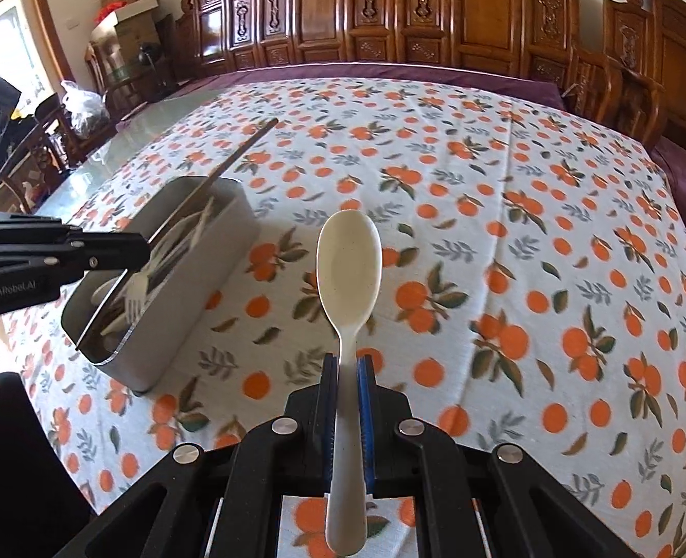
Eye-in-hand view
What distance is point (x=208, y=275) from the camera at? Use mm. 250 mm
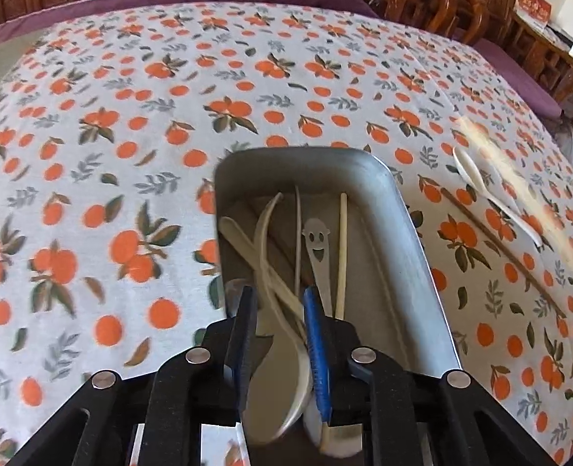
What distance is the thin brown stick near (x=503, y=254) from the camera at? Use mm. 258 mm
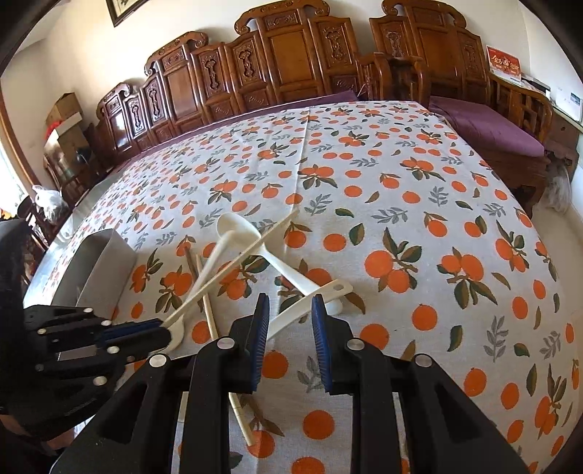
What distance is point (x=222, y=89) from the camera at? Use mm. 1014 mm
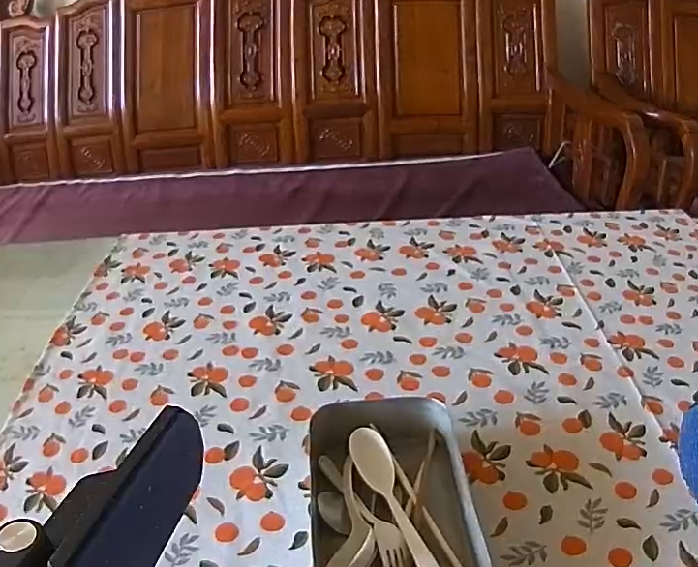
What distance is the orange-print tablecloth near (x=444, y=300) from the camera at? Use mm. 748 mm
